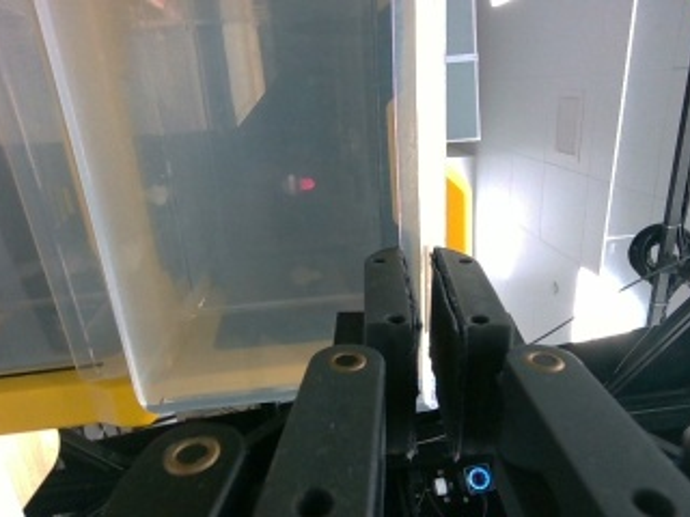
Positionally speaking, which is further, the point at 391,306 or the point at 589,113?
the point at 589,113

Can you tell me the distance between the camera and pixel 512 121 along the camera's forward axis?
2.73m

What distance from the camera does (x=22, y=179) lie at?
0.361ft

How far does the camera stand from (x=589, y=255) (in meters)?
2.31

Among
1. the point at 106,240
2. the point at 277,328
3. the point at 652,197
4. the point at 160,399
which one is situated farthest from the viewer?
the point at 652,197

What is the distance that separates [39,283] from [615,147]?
7.538 ft

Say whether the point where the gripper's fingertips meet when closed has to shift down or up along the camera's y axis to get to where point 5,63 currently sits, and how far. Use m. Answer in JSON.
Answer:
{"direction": "up", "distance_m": 0.047}

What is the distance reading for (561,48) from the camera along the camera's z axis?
86.33 inches

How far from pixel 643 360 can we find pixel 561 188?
139.6 cm

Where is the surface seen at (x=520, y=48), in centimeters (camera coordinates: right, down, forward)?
(96.2, -114.9, 248.5)

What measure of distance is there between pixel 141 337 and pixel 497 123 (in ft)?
9.96

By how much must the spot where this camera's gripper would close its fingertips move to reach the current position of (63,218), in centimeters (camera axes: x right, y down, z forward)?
(-8.5, -1.6, 0.6)

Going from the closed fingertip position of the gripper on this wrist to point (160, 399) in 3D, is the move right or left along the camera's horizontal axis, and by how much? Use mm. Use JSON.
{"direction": "left", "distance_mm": 70}

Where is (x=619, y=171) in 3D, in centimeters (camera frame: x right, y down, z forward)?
(119.1, -37.8, 193.9)

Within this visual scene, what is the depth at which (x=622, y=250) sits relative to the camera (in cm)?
190.4

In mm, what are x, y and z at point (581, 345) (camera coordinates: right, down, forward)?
(703, 260, 1343)

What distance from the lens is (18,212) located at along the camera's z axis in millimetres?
143

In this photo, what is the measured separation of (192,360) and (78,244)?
0.181 ft

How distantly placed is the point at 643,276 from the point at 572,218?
0.91 m

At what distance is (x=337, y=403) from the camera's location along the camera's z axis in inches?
2.37

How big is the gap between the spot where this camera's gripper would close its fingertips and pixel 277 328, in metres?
0.07

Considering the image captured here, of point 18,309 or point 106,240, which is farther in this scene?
point 18,309

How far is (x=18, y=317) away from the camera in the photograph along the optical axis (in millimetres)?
154

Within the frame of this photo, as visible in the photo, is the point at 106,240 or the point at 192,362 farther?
the point at 192,362

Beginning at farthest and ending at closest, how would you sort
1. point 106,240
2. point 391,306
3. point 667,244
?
point 667,244
point 106,240
point 391,306

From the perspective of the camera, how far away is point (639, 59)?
1741mm

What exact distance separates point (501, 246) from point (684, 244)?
5.730ft
